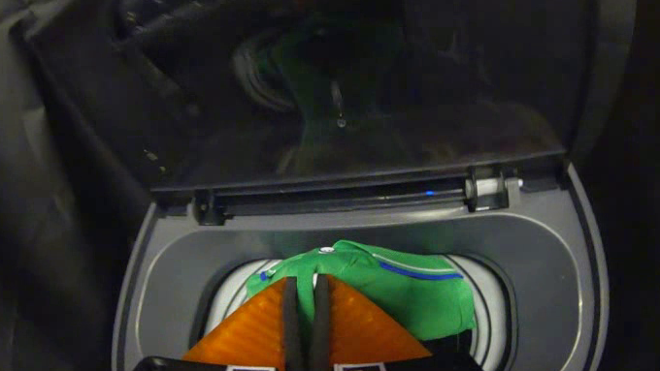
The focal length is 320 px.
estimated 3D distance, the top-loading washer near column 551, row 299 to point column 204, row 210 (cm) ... 28
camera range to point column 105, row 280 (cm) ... 65
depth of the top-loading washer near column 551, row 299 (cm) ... 16
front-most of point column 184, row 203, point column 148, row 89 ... point column 148, row 89
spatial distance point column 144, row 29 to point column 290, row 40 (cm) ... 9
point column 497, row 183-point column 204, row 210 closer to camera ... point column 497, row 183
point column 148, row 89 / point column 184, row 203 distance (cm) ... 13
